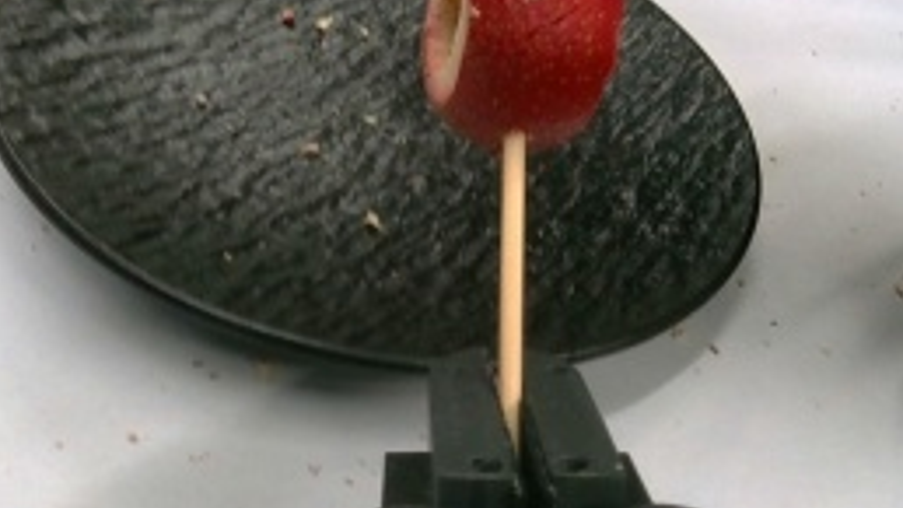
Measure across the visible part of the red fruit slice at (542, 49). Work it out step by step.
Actual size ≈ 2.5 cm
Edges: (425, 49), (617, 49)
Size in pixels = 617 − 425 = 192 px
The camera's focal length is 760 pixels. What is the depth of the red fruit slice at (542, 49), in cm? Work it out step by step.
Distance = focal length × actual size ÷ size in pixels = 760 × 2.5 ÷ 192 = 9.9 cm
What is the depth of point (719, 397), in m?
0.191
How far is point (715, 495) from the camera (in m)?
0.173
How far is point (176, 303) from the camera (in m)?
0.146
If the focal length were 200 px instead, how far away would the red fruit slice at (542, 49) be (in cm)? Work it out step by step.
Distance = focal length × actual size ÷ size in pixels = 200 × 2.5 ÷ 192 = 2.6 cm
